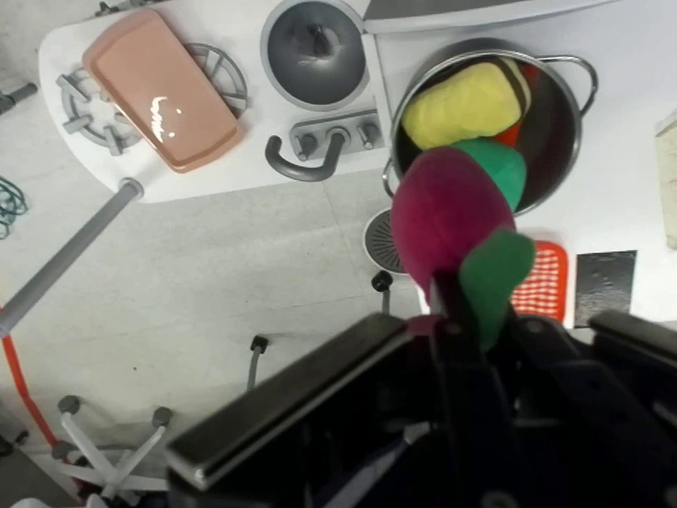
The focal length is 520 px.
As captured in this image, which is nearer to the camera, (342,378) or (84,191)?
(342,378)

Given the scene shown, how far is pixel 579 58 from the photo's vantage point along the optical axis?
0.336 metres

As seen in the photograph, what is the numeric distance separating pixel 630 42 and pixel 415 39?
14.0 centimetres

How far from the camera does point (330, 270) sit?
1.504m

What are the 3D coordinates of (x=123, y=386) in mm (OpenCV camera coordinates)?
(-796, 494, 1989)

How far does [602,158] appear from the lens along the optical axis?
374 mm

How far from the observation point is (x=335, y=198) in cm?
136.2

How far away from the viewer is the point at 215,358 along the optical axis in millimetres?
1807

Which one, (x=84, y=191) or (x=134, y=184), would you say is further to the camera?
(x=84, y=191)

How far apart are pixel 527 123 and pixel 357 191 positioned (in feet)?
3.289

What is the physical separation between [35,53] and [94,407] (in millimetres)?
1372

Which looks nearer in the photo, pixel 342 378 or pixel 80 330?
pixel 342 378

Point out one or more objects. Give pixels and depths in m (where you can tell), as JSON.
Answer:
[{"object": "beetroot plush", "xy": [446, 208]}, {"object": "sink", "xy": [314, 84], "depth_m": 0.776}]

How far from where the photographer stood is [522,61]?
311 millimetres

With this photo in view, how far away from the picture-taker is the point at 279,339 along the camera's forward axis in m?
1.705

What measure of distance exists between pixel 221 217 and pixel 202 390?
0.768 m

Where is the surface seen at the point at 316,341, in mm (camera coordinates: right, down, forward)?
(-70, 282, 1682)

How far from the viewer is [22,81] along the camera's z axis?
131.0 centimetres
